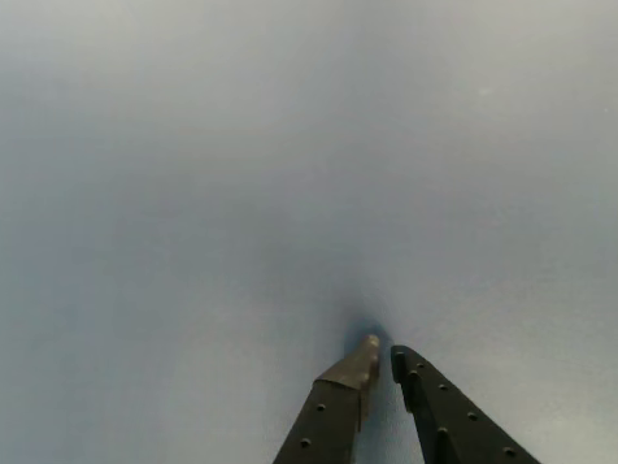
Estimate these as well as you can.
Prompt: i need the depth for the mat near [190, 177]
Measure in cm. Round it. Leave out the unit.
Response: 13

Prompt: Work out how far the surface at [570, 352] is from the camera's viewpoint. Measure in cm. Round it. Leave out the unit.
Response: 11

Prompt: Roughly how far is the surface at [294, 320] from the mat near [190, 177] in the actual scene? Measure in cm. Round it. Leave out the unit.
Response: 7

